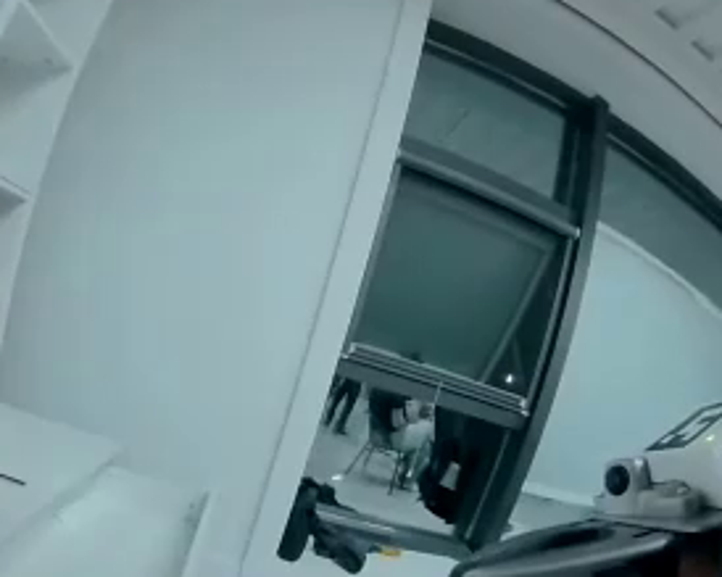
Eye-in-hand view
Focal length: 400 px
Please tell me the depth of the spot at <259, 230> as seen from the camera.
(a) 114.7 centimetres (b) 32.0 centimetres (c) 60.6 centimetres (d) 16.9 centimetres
a

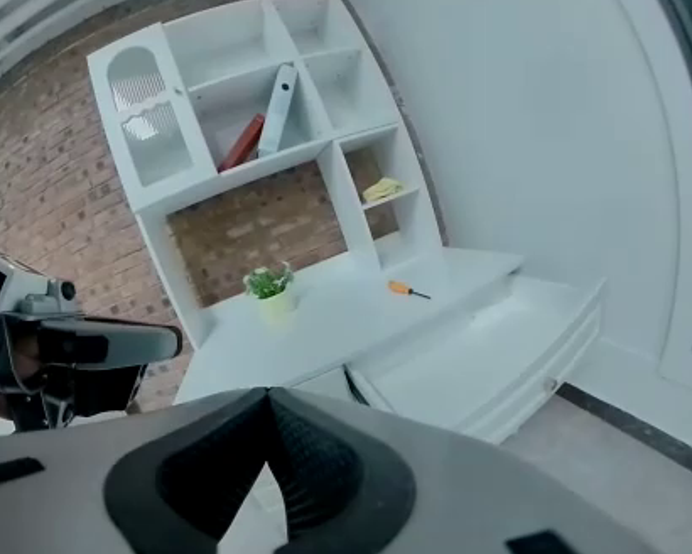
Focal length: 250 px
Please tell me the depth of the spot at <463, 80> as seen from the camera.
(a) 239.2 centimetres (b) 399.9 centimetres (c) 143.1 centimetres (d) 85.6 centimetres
d

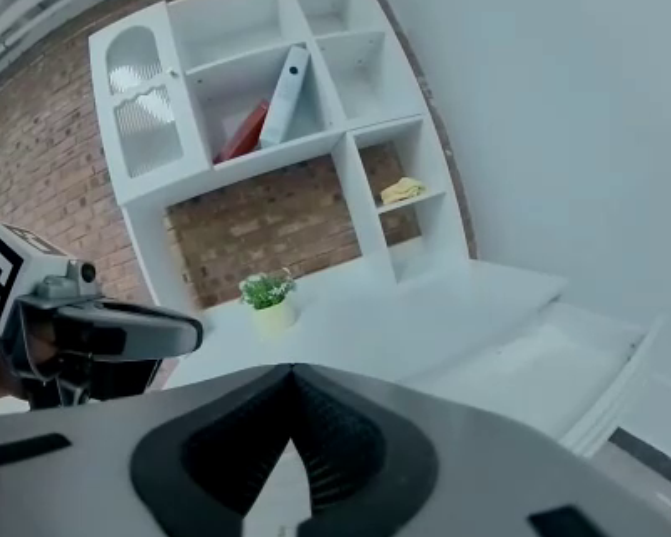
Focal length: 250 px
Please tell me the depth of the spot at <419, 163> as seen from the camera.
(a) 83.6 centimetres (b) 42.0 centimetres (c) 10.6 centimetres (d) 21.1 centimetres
a

